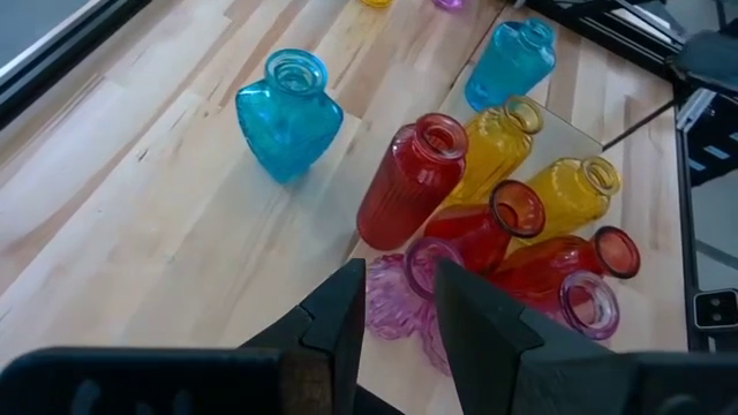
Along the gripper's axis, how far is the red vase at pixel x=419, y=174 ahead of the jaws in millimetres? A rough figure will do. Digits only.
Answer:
136
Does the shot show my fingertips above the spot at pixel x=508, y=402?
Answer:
yes
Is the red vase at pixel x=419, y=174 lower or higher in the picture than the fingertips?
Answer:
higher
